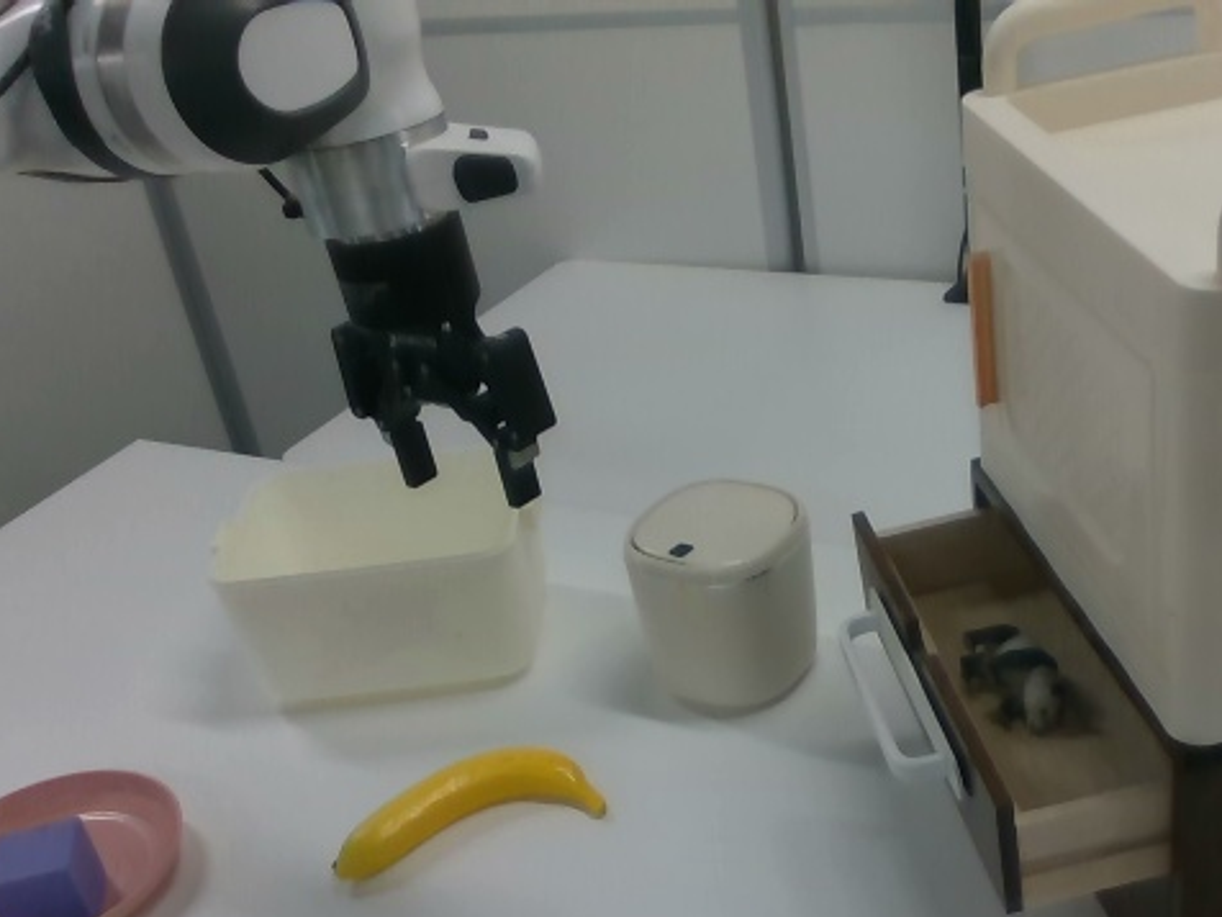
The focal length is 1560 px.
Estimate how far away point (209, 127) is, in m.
0.709
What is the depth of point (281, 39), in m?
0.714
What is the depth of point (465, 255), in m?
0.860
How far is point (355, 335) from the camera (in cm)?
91.9
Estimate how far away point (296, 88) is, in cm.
72.5
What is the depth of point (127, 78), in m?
0.705
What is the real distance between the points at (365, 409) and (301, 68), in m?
0.253
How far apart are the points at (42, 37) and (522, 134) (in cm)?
23.8
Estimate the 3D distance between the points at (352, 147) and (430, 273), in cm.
7.7
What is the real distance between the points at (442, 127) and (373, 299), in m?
0.098
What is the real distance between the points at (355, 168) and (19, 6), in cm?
16.9
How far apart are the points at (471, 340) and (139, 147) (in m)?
0.197
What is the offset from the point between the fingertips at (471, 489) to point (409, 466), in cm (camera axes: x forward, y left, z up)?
1.5, 4.0, 1.5
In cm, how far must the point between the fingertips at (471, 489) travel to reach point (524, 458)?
6.1
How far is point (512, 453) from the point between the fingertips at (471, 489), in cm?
6.5
